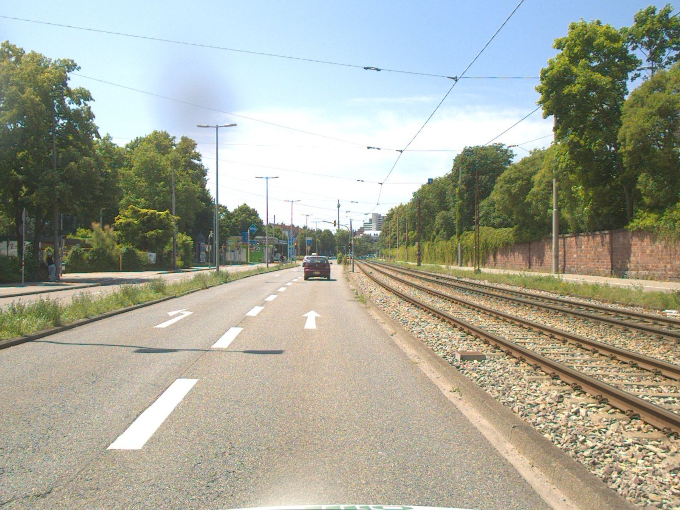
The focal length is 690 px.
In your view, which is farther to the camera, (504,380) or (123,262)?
(123,262)

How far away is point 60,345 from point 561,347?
810 cm

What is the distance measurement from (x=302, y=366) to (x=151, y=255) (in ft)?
205

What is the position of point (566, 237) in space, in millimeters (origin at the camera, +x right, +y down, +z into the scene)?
(14704, -1064, 44966)

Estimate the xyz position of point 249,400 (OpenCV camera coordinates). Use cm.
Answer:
(-92, 141, 699)

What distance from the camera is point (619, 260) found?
35.3 m

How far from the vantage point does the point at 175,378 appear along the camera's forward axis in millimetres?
8089

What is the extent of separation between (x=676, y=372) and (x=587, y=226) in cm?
3229

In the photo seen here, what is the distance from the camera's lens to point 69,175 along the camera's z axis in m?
42.4

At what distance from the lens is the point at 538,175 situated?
46.9 metres

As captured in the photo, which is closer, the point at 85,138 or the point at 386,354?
the point at 386,354

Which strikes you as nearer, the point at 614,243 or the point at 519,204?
the point at 614,243

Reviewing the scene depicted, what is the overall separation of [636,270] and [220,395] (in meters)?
30.4

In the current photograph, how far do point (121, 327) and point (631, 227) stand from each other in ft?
88.4

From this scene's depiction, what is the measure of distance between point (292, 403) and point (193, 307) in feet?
42.7

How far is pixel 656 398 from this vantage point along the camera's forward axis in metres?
7.07

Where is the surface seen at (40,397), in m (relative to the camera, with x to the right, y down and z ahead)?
(-3.04, 1.38, 6.89)

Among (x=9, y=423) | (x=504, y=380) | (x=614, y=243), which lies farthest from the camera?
(x=614, y=243)

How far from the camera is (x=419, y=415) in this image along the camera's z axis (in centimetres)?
654

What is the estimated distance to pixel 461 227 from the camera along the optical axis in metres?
75.8

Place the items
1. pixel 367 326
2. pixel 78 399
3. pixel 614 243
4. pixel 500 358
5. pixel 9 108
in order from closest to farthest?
pixel 78 399, pixel 500 358, pixel 367 326, pixel 614 243, pixel 9 108

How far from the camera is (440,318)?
1565cm

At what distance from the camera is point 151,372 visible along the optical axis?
27.6 feet
